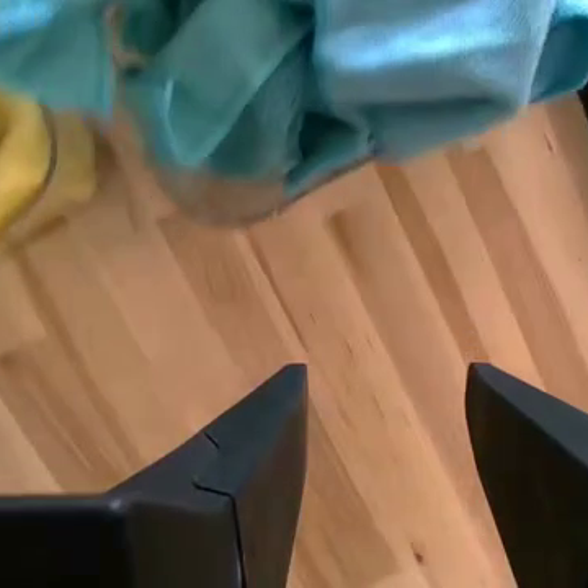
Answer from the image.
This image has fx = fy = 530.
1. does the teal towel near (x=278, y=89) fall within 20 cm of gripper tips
Yes.
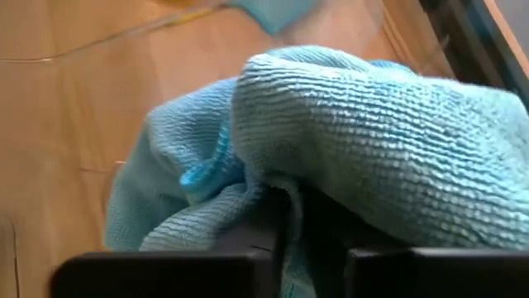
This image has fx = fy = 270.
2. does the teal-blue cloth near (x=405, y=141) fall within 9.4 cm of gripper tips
Yes.
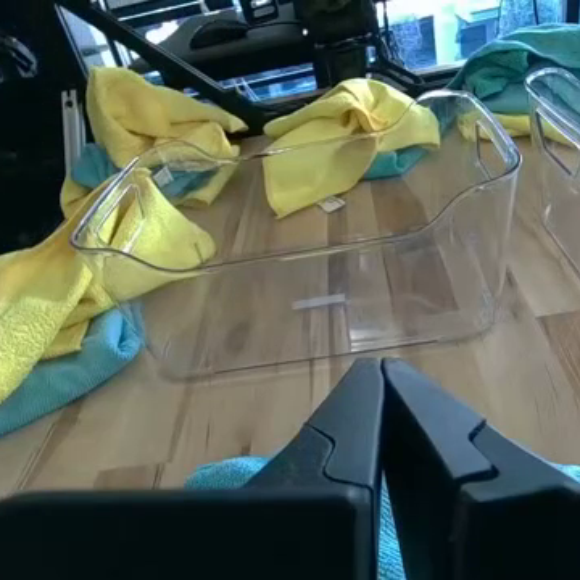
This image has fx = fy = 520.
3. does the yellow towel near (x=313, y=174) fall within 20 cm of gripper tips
No.
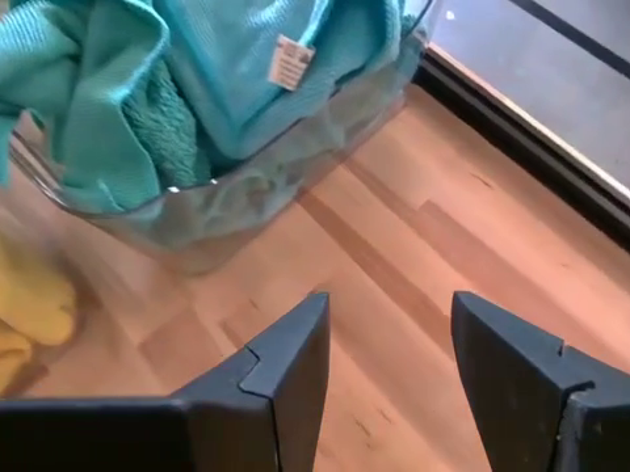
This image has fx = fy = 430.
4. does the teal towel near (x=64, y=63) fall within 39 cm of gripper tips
Yes.
